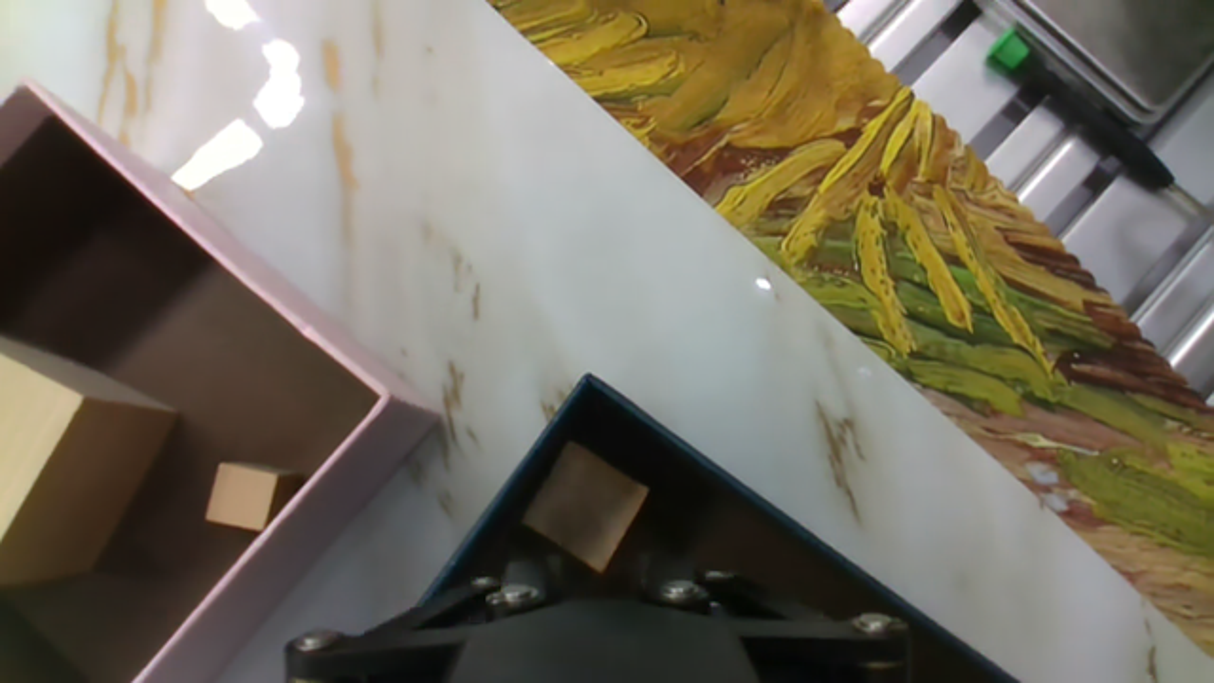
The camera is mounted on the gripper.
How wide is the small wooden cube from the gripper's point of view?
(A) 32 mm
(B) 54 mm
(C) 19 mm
(A)
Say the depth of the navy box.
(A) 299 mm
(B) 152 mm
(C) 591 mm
(A)
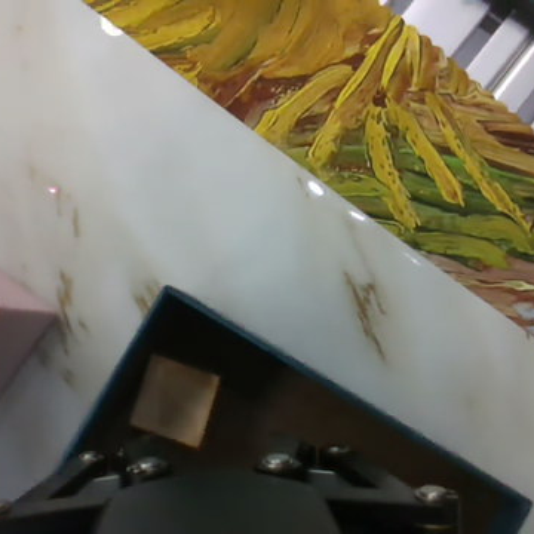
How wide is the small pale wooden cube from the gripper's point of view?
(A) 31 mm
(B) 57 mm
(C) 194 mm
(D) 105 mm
(A)
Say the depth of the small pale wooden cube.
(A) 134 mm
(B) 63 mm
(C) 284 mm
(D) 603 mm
(C)
